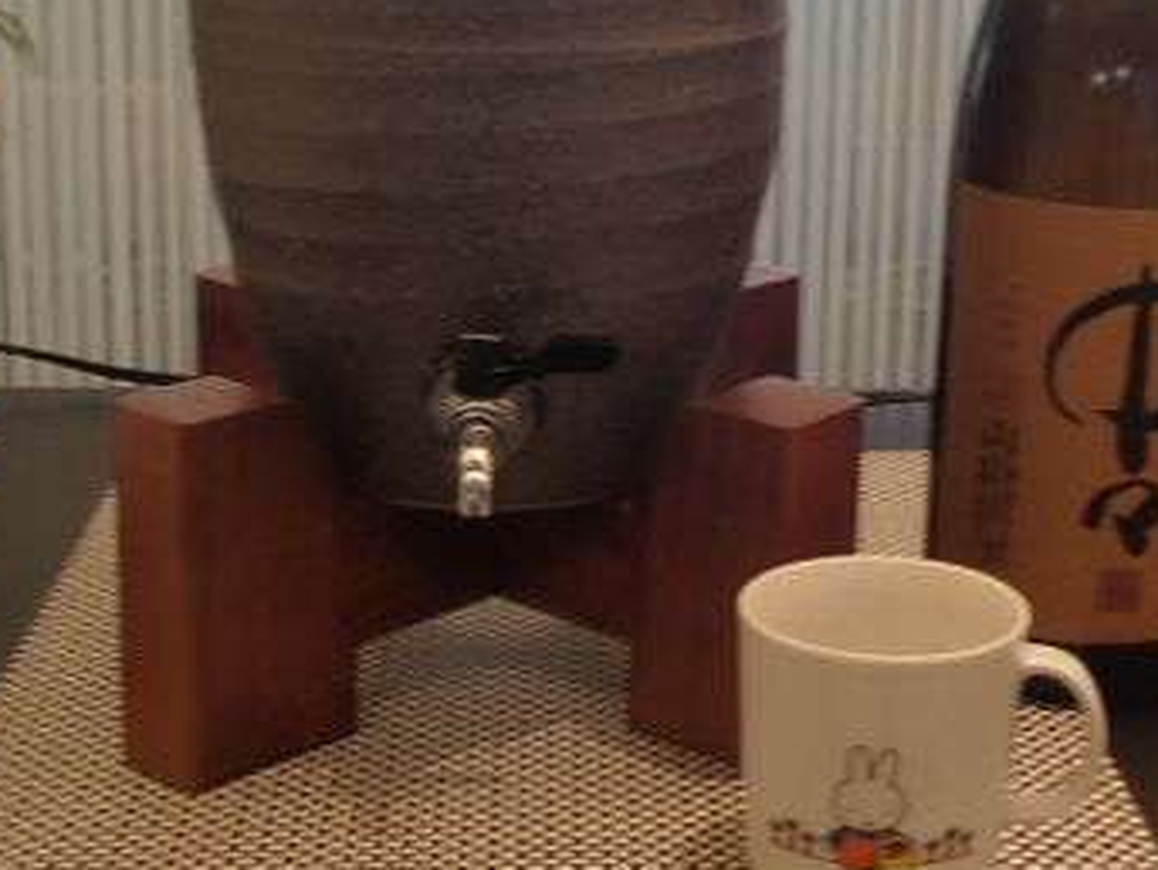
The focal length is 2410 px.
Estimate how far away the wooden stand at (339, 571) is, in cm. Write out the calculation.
Opposite edges: (114, 529), (859, 529)
Physical span ~ 25.9 cm
Span in pixels = 859 - 114 = 745 px
Depth = focal length * physical span / span in pixels = 2410 * 25.9 / 745 = 83.8 cm
